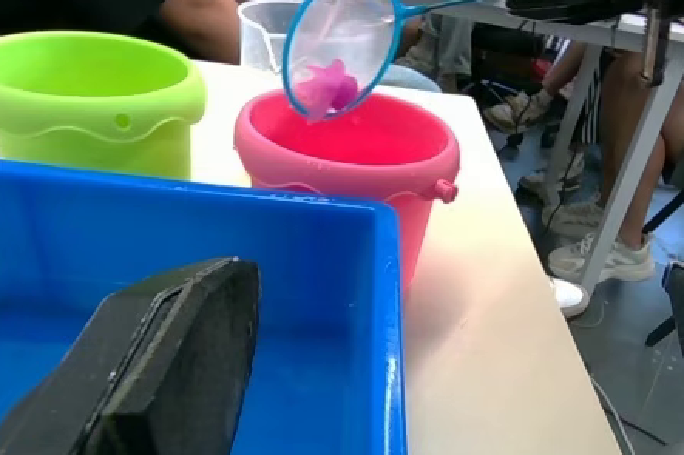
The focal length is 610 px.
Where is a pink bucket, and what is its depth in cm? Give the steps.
Position in the image: (391, 153)
Opposite edges: (263, 95), (430, 209)
Apparent size = sqrt((430 - 263)**2 + (209 - 95)**2) = 202 px
Real size ~ 10.7 cm
Depth = focal length * real size / apparent size = 610 * 10.7 / 202 = 32.3 cm
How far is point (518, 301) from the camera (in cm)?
38.5
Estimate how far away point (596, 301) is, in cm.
161.7
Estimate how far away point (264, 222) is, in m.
0.263
